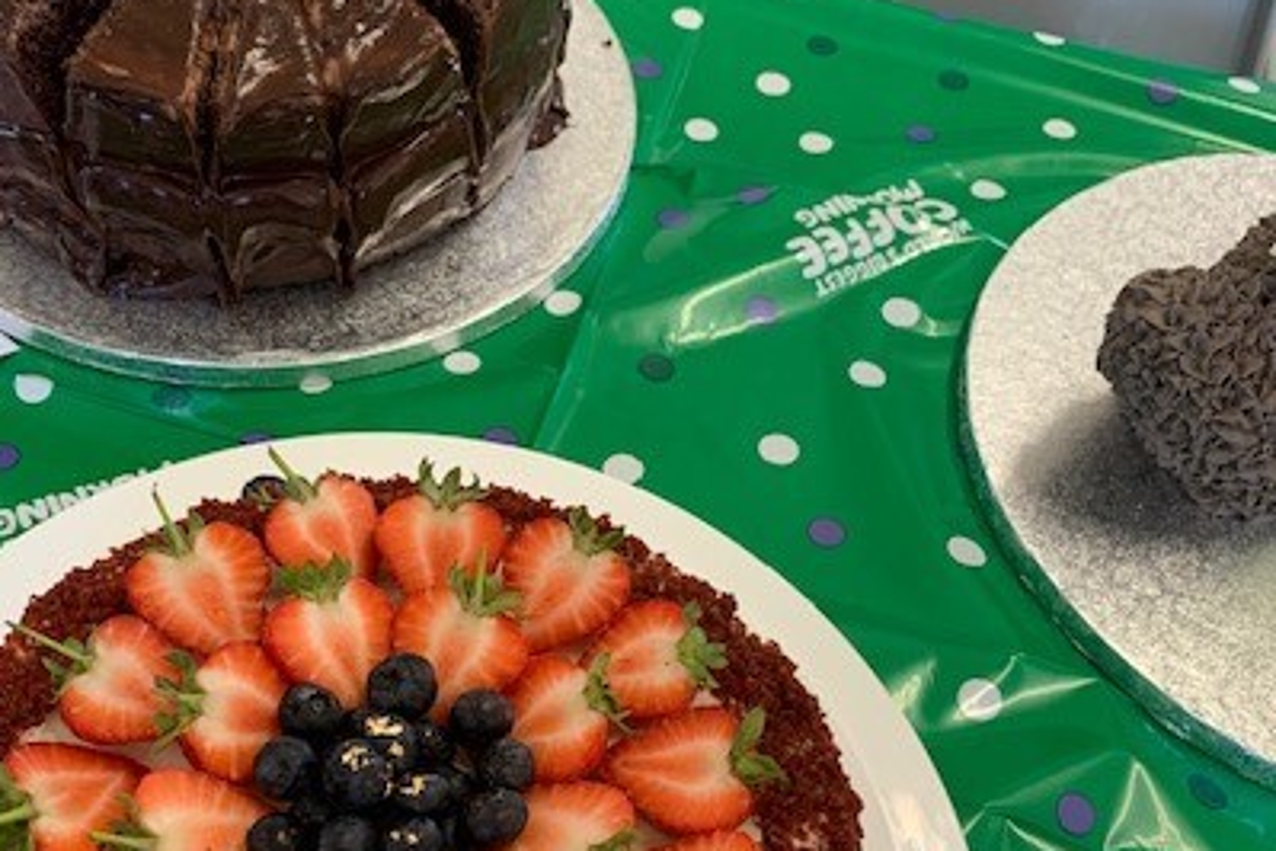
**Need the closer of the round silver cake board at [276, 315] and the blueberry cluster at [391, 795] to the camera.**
I'd say the blueberry cluster.

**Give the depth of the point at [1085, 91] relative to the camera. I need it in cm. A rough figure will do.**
The point at [1085, 91] sits about 82cm away.

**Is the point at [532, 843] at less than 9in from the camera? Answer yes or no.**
no

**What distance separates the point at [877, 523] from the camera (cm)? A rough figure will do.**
Approximately 70cm.

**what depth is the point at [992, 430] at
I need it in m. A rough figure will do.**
0.71m, roughly.

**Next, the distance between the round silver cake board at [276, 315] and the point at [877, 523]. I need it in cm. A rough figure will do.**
Best guess: 19cm.

